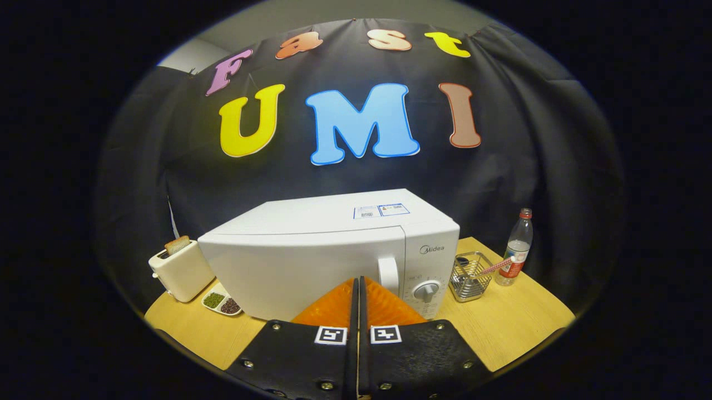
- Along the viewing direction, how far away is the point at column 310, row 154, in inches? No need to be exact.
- 22 inches
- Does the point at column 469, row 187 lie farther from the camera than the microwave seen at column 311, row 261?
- yes
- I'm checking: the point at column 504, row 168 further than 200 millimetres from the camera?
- yes
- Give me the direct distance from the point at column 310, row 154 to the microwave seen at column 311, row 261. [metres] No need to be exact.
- 0.46 metres
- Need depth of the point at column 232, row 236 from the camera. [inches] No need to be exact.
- 8 inches
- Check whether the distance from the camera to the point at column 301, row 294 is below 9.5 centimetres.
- no
